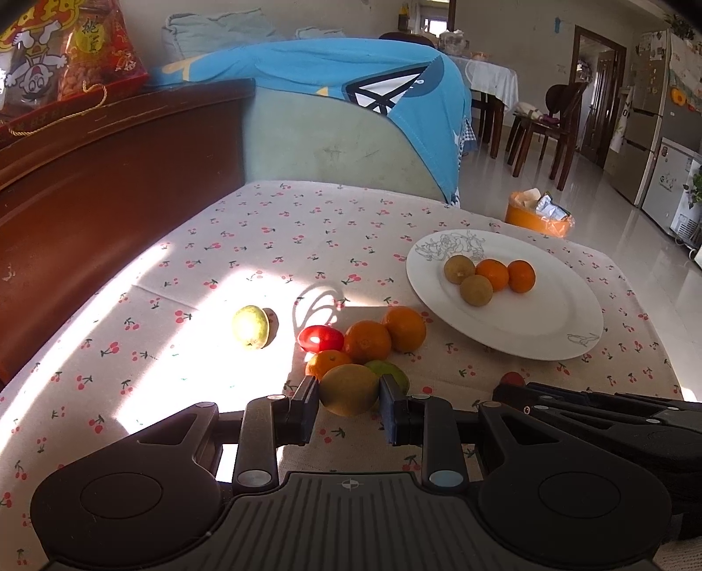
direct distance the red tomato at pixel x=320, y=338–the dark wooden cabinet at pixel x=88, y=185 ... 0.26 meters
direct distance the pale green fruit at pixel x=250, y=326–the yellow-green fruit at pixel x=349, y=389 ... 0.11 meters
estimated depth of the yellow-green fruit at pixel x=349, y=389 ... 0.14 meters
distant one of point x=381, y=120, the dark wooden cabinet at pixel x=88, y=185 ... point x=381, y=120
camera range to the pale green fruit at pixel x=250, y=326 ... 0.22 meters
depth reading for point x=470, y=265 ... 0.28 meters
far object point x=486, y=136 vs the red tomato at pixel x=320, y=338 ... point x=486, y=136
